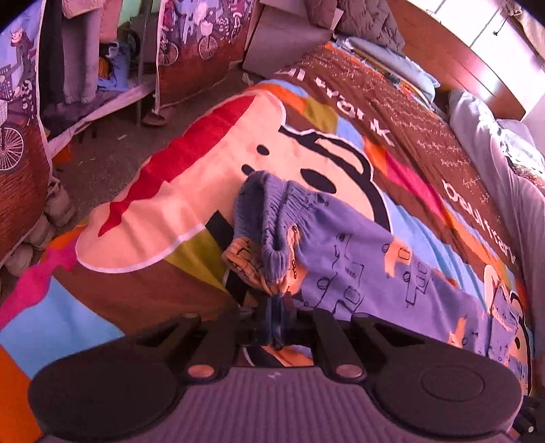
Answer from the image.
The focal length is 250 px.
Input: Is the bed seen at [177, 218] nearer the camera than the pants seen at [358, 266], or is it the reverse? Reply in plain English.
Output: Out of the bed seen at [177, 218] and the pants seen at [358, 266], closest to the camera is the bed.
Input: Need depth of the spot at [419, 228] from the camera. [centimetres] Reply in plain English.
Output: Along the camera's viewing axis, the spot at [419, 228] is 33.5cm out.
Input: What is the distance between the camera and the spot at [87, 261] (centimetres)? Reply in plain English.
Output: The spot at [87, 261] lies at roughly 12.9cm from the camera.
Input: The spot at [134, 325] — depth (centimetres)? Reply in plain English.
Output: Along the camera's viewing axis, the spot at [134, 325] is 12.1cm out.
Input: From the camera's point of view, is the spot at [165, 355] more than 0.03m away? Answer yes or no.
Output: Yes.
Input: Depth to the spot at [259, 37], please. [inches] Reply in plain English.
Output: In this image, the depth of the spot at [259, 37] is roughly 43.7in.
